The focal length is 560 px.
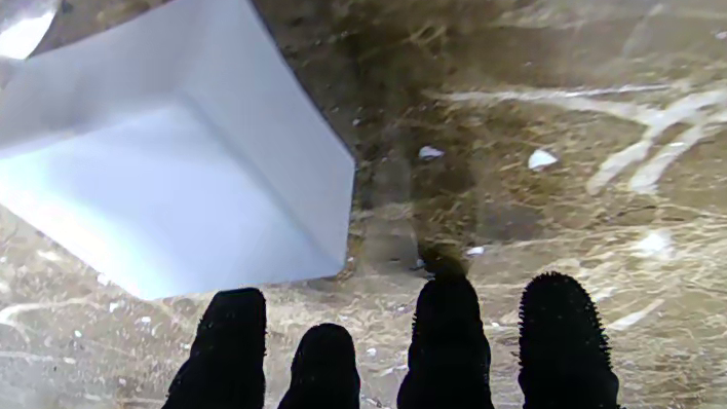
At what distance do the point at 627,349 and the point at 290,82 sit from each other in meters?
0.17

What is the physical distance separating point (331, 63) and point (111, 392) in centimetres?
27.2

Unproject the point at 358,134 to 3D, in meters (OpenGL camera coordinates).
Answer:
(-0.001, 0.016, -0.129)

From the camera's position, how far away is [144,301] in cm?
20.7

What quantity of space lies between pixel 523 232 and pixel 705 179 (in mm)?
42

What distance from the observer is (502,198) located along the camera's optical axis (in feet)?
0.48

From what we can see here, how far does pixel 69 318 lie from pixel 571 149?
203mm

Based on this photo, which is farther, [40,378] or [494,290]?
[40,378]

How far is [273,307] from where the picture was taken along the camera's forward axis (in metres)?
0.20

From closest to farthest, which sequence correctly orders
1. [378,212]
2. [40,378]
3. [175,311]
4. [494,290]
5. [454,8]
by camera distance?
[454,8] → [378,212] → [494,290] → [175,311] → [40,378]

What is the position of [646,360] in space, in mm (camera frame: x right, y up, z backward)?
(99, -55, -222)

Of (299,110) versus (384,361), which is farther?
(384,361)

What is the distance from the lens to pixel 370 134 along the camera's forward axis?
5.09 inches

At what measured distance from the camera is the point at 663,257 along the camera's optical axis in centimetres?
16.5

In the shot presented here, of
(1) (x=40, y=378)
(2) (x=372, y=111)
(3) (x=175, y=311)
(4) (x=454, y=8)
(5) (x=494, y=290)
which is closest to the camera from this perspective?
(4) (x=454, y=8)

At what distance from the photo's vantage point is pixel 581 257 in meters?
0.17

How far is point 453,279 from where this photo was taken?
0.18 meters

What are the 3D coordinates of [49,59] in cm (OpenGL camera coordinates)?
(-6.5, 3.0, -10.7)

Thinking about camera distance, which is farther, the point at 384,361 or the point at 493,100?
the point at 384,361

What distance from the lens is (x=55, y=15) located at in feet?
0.34

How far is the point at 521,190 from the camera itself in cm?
14.4

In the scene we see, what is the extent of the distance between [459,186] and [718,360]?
136 mm

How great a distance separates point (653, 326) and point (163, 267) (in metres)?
0.16
